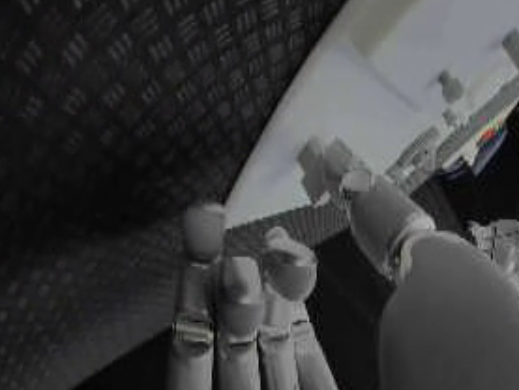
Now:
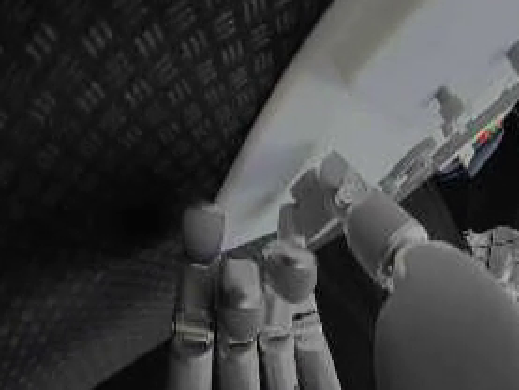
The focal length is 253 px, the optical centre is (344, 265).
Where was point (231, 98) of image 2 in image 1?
[266, 71]
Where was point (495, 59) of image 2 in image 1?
[492, 47]
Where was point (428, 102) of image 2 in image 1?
[432, 84]
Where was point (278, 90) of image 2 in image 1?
[305, 67]
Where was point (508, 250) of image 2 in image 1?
[512, 242]
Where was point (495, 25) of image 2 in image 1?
[490, 15]
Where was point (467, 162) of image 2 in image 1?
[471, 160]
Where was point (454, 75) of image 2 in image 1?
[455, 61]
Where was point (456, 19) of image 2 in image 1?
[454, 9]
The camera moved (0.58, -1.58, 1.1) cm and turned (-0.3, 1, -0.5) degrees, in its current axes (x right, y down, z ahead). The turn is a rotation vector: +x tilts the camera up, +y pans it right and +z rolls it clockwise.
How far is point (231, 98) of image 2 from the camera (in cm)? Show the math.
Match in image 1: (266, 71)
Lens distortion: too large to triangulate
Depth ~ 6.8 cm
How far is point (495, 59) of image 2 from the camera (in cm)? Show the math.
Match in image 1: (492, 47)
Lens distortion: too large to triangulate
Depth ~ 12.0 cm
